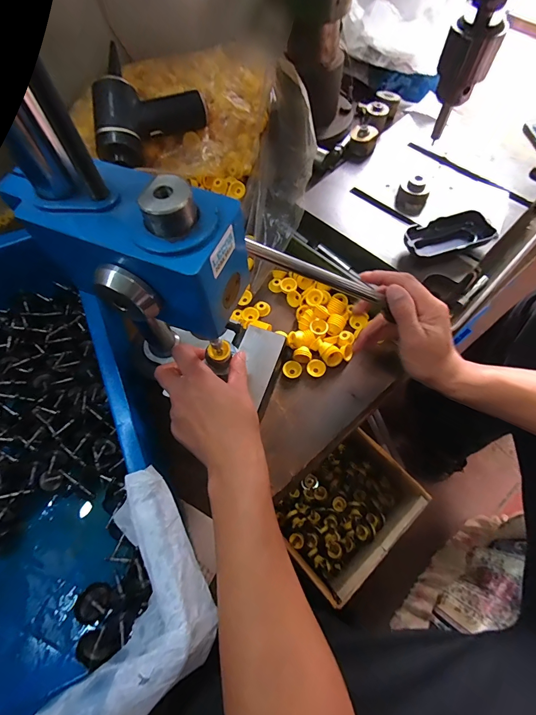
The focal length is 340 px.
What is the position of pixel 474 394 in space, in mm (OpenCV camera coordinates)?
(210, 38, 347)

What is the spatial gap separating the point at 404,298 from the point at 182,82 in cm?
48.1

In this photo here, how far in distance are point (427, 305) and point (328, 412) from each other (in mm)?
174

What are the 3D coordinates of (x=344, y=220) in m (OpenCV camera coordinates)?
(0.109, -0.194, 0.486)

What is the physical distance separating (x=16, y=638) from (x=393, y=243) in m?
0.607

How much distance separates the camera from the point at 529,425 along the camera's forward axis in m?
0.336

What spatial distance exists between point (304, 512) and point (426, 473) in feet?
0.971

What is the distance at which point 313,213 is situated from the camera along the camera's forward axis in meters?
0.489

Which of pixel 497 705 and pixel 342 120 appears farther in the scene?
pixel 342 120

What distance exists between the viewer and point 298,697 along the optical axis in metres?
0.205

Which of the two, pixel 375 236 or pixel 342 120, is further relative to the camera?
pixel 342 120

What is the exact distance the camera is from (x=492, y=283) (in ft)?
1.482

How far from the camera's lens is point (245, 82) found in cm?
51.9

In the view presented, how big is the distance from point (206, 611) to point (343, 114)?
676 millimetres

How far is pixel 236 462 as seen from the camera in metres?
0.276

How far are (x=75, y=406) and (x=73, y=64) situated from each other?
0.509 metres

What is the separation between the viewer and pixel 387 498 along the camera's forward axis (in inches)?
25.12

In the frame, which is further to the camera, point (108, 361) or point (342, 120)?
point (342, 120)

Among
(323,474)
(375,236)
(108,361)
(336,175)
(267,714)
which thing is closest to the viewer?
(267,714)

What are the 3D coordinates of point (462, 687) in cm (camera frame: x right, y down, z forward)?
(15.8, 26.8, 27.7)

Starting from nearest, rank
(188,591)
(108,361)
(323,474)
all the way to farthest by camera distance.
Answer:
(188,591) → (108,361) → (323,474)

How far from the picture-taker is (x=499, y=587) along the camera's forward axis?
44.6 centimetres

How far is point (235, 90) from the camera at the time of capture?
20.24 inches
